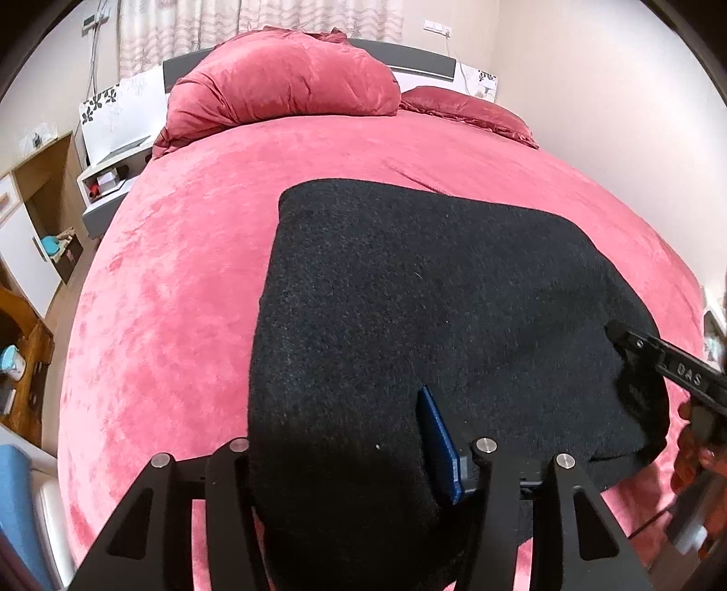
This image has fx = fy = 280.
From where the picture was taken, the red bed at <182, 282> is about 9.1 in away.
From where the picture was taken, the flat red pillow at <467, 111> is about 38.9 in away.
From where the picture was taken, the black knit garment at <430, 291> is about 4.7 in away.
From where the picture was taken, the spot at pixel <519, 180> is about 20.0 in away.
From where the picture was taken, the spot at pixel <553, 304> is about 5.1 in away.
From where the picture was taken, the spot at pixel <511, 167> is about 22.5 in away.
